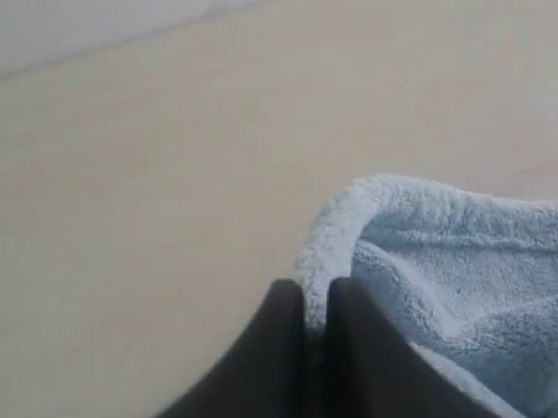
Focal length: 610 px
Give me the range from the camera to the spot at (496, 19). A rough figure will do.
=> The spot at (496, 19) sits about 58 cm away.
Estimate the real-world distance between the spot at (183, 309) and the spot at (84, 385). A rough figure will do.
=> Approximately 7 cm.
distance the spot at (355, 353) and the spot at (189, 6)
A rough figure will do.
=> Close to 45 cm.
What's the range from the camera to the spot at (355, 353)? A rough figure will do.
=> 9 cm or so.
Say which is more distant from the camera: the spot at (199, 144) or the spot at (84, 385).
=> It would be the spot at (199, 144).
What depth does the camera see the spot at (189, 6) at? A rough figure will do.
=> Estimated at 49 cm.
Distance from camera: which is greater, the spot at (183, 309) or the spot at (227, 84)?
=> The spot at (227, 84) lies farther out.
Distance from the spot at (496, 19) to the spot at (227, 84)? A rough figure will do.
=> 28 cm or so.
